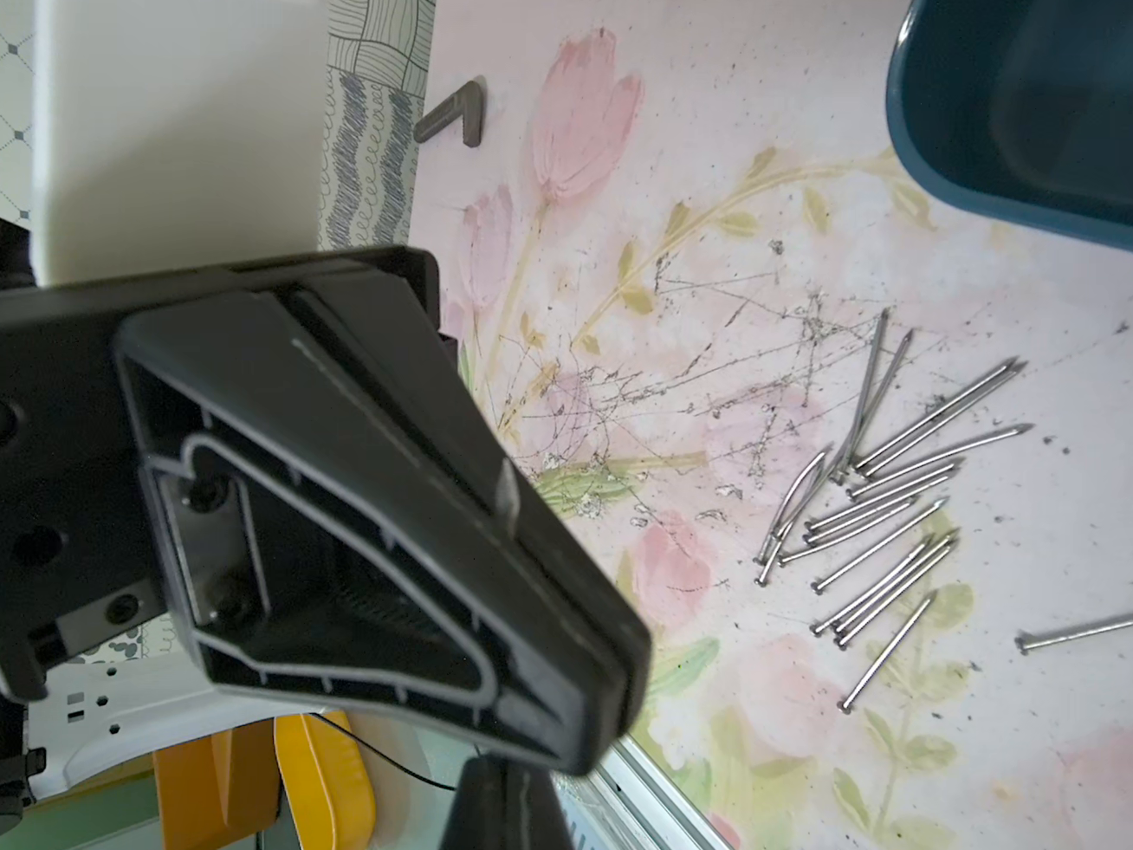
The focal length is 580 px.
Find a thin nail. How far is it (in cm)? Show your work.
Pixel: (923, 606)
Opposite edges: (842, 709), (936, 596)
Span in the image = √((936 - 842)² + (709 - 596)²) = 147 px
Real span ≈ 7.1 cm
Depth = focal length × real span / span in the image = 580 × 7.1 / 147 = 28.0 cm
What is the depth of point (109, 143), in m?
0.089
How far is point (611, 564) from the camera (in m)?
0.426
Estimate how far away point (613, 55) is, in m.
0.397
